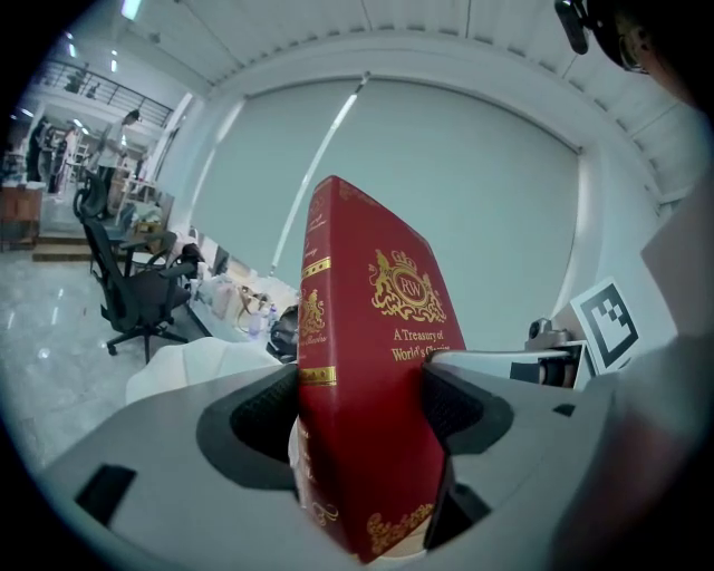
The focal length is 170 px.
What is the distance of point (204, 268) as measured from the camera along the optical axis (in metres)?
1.16

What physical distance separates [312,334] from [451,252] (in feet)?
2.88

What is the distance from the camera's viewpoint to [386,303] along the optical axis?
0.317ft

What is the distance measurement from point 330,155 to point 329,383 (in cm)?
125.6

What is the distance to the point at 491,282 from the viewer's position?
2.391ft

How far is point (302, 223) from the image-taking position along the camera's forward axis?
1015 millimetres

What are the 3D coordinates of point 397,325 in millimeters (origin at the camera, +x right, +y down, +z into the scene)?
(23, 24, 96)

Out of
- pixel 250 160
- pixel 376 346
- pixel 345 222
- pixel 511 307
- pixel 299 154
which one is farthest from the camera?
pixel 250 160

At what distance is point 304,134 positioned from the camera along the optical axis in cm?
98.6

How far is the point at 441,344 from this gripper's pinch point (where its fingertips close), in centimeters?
5.3

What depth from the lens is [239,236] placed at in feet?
3.90

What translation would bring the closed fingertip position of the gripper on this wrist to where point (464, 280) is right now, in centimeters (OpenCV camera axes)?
(52.6, -7.0, 65.8)

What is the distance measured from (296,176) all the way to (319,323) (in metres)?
1.28

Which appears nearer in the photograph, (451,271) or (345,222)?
(345,222)

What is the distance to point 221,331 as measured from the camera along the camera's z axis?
102.2cm

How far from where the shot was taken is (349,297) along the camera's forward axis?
0.08m

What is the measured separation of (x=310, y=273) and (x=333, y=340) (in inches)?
1.49

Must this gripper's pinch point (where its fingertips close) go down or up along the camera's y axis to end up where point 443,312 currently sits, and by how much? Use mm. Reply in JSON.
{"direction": "up", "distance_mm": 30}

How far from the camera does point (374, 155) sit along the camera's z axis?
86.1 cm

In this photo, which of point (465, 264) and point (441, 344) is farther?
point (465, 264)

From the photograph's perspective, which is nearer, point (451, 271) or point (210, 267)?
point (451, 271)

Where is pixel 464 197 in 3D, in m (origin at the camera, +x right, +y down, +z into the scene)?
(0.555, -0.452, 0.742)

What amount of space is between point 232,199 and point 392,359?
1.80m

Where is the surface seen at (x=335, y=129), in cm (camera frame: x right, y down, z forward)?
(-16.4, -107.0, 91.9)

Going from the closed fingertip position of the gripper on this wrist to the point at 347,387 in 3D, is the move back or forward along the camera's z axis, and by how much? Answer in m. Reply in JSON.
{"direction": "back", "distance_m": 0.047}

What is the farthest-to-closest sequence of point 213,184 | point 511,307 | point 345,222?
point 213,184 > point 511,307 > point 345,222

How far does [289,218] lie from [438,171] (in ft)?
3.15
